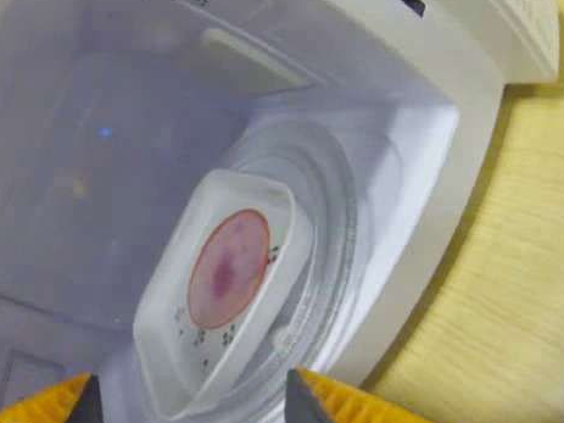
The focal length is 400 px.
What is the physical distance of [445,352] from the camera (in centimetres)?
15.7

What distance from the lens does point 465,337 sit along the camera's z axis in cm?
15.4

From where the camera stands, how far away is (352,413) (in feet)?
0.361

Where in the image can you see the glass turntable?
(335,246)

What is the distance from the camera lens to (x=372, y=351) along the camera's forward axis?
0.167 m

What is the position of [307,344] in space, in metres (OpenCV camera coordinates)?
(0.014, 0.068, 0.171)

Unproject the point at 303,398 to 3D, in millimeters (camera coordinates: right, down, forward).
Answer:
(12, 74, 125)

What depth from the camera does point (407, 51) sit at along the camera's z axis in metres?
0.138

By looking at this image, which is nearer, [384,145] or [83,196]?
[384,145]

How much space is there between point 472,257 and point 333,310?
2.92 inches

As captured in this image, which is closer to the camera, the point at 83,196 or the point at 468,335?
the point at 468,335

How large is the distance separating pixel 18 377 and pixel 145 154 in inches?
11.31

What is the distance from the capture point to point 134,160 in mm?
395

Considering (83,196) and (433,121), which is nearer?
(433,121)

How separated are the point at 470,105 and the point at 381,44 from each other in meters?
0.057

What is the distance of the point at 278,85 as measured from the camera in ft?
0.815

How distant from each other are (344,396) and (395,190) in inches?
3.99

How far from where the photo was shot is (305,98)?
0.253 meters
